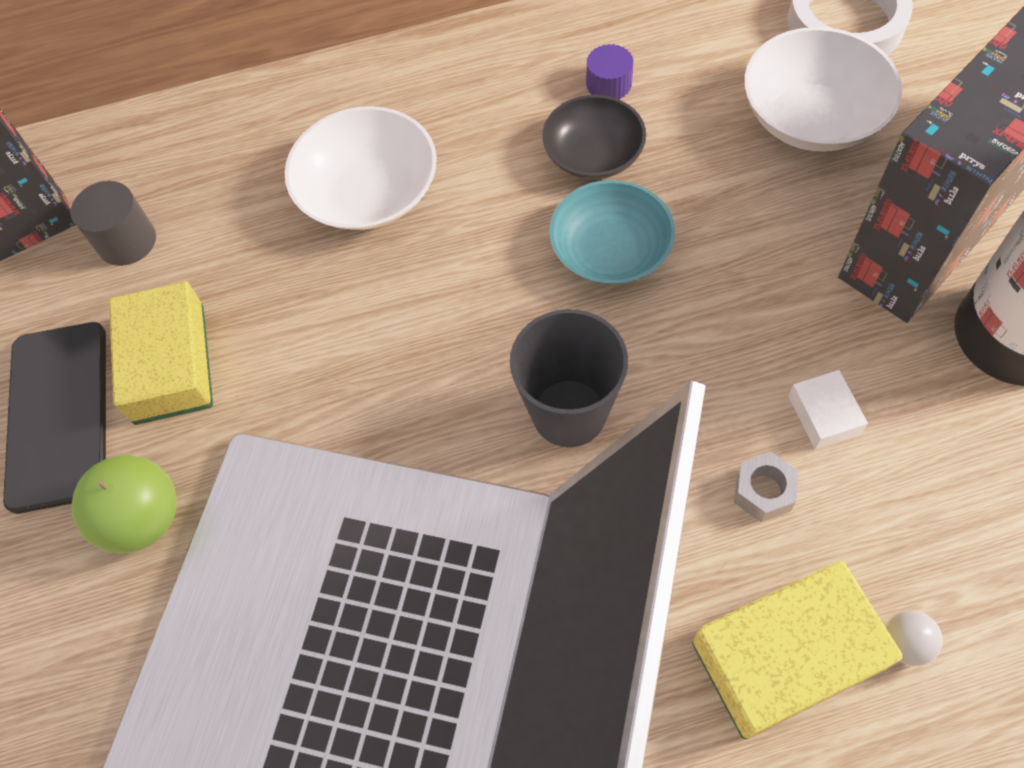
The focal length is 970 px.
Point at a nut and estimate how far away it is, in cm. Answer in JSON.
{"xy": [774, 472], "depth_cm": 67.0}
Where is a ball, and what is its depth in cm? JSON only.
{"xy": [915, 637], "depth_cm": 59.5}
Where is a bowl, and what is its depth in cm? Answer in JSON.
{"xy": [612, 232], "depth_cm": 77.7}
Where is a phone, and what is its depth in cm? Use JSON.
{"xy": [54, 415], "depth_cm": 72.6}
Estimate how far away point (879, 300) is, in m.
0.733
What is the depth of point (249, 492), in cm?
68.6
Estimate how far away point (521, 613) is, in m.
0.636
